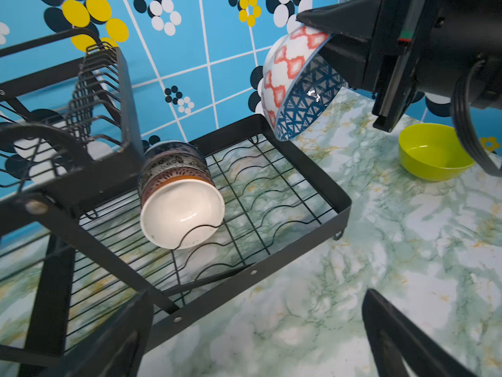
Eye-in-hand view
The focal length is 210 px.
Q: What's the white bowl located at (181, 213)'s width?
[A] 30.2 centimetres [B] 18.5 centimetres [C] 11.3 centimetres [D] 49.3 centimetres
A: C
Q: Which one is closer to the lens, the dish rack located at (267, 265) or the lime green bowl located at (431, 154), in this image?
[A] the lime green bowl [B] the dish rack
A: B
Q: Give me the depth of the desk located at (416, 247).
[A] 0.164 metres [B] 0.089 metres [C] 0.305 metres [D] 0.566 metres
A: C
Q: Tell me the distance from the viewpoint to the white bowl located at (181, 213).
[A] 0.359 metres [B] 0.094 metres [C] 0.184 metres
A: A
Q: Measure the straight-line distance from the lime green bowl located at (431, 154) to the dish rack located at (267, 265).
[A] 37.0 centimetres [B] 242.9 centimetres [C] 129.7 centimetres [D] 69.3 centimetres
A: A
